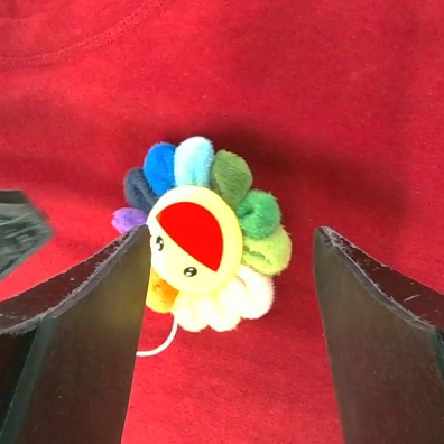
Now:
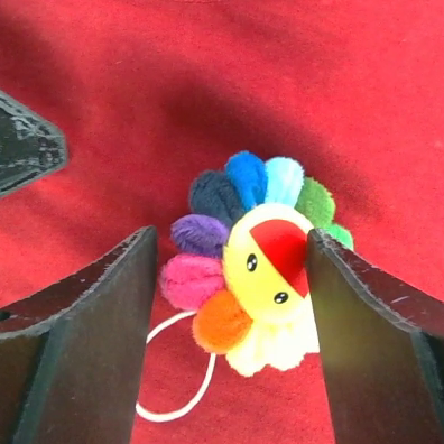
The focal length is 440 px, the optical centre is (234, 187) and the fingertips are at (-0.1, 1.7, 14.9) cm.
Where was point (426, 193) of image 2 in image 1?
[353, 130]
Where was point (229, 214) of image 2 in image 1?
[147, 203]
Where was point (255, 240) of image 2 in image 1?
[160, 224]
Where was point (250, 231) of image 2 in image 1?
[156, 217]
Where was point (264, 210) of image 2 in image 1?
[169, 195]
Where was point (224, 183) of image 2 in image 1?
[138, 178]
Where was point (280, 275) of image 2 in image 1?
[186, 252]
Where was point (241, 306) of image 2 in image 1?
[162, 279]
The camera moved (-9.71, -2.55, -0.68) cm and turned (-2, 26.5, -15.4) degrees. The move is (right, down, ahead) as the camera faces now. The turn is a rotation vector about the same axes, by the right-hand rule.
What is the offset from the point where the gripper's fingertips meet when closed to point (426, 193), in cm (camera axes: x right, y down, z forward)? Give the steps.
In image 1: (353, 130)
Lens distortion: small
Corrected for the turn = (353, 130) rotated by (2, -26.5, 15.4) degrees = (161, 121)
Disparity in x = 161 − 426 = -265 px
Pixels from centre = 161 − 234 = -73 px
Depth = (focal length × move right − pixels from centre × move ahead) / disparity = (440 × (-9.71) − (-73) × (-0.68)) / (-265) = (-4272.4 − 49.64) / (-265) = -4322.04 / (-265) = 16.3 cm
Right of the camera = (x − centre x) × depth / focal length = (426 − 234) × 16.3 / 440 = 7.1 cm
Down from the camera = (y − centre y) × depth / focal length = (193 − 187) × 16.3 / 440 = 0.2 cm
Offset = (right, down, depth) − fingertips = (7.1, 0.2, 16.3) − (-0.1, 1.7, 14.9) = (7.2, -1.5, 1.4) cm
Between the fingers? no
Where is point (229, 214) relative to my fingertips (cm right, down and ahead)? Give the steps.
In image 1: (147, 203)
Lens distortion: small
Corrected for the turn = (147, 203) rotated by (2, -26.5, 15.4) degrees = (-102, 128)
Disparity in x = -102 − 229 = -331 px
Pixels from centre = -102 − 234 = -336 px
Depth = (focal length × move right − pixels from centre × move ahead) / disparity = (440 × (-9.71) − (-336) × (-0.68)) / (-331) = (-4272.4 − 228.48) / (-331) = -4500.88 / (-331) = 13.6 cm
Right of the camera = (x − centre x) × depth / focal length = (229 − 234) × 13.6 / 440 = -0.2 cm
Down from the camera = (y − centre y) × depth / focal length = (214 − 187) × 13.6 / 440 = 0.8 cm
Offset = (right, down, depth) − fingertips = (-0.2, 0.8, 13.6) − (-0.1, 1.7, 14.9) = (-0.1, -0.9, -1.3) cm
Between the fingers? maybe
